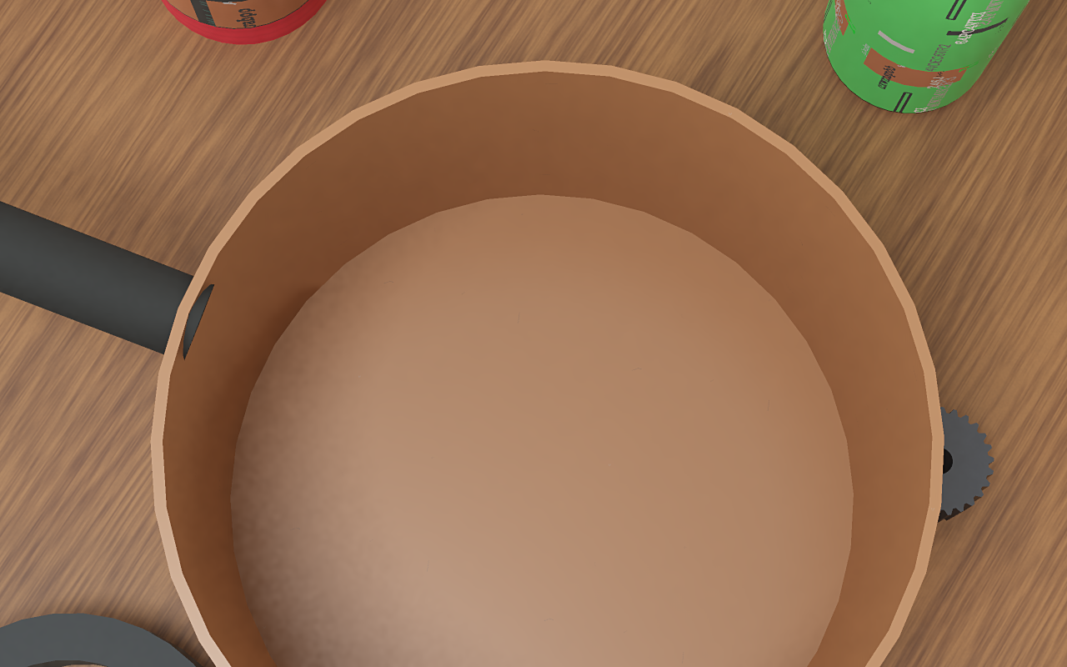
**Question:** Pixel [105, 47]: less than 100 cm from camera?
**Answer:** Yes

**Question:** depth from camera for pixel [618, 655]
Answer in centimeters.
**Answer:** Its depth is about 65.1 cm.

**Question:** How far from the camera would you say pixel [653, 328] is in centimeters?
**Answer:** Looks like 67.1 cm.

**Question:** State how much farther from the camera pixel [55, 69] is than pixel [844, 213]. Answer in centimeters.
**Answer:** About 12.6 cm further away.

